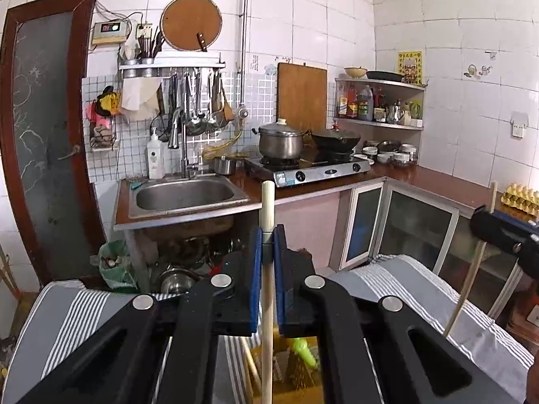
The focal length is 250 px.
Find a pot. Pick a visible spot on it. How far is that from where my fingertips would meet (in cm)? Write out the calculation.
Where the fingertips would meet: at (266, 237), depth: about 13.1 cm
Pot: at (281, 141), depth: about 126.7 cm
Ahead = object depth - fingertip depth = 126.7 - 13.1 = 113.6 cm
Right of the fingertips: about 7.7 cm
Down from the fingertips: about -19.3 cm
Total distance = sqrt(ahead^2 + right^2 + down^2) = sqrt(113.6^2 + 7.7^2 + (-19.3)^2) = 115.5 cm
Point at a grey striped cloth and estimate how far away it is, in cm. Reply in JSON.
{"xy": [85, 309], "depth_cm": 37.6}
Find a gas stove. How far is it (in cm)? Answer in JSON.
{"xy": [315, 165], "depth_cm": 133.0}
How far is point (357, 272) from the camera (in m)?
0.60
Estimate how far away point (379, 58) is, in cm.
197.8
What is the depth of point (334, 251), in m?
1.51
